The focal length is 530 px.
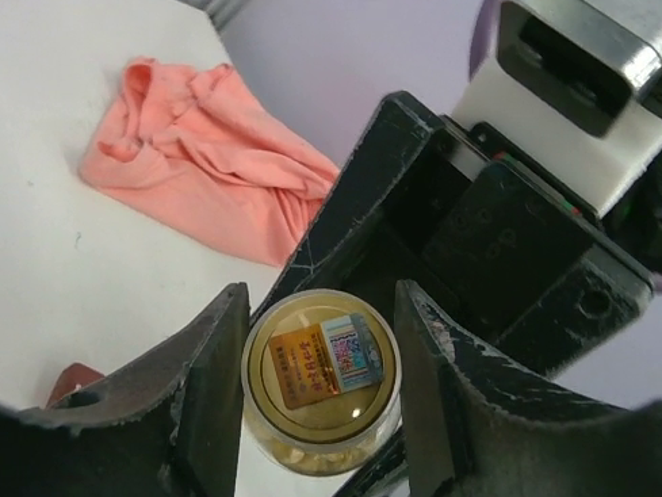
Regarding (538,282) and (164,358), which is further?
(538,282)

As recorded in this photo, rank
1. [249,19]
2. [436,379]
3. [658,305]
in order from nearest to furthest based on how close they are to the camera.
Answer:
1. [436,379]
2. [658,305]
3. [249,19]

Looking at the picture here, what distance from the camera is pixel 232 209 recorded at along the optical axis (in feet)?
1.93

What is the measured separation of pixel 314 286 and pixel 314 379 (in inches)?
2.16

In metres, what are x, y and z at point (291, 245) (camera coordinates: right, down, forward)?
(-0.046, -0.004, 0.621)

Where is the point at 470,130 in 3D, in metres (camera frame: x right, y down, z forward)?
(0.047, -0.039, 0.175)

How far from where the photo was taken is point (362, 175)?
0.564 ft

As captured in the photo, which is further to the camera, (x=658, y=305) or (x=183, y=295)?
(x=658, y=305)

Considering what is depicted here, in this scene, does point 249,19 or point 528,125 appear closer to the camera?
point 528,125

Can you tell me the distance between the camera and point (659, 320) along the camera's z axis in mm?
581

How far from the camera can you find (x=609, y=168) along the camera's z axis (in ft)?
0.51

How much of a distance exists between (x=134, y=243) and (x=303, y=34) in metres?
0.47

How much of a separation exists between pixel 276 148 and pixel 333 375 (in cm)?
54.0

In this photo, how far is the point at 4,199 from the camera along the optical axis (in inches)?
16.03

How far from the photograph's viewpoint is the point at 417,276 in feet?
0.63

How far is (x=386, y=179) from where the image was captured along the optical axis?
0.17 meters

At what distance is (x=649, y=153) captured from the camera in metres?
0.15

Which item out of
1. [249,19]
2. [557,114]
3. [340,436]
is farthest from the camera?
[249,19]

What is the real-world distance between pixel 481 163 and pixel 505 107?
19 millimetres

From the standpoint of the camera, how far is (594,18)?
121mm

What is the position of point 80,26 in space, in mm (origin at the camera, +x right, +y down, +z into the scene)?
(-281, -249, 576)

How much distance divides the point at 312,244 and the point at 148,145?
0.40 m

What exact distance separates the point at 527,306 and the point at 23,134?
44.7cm
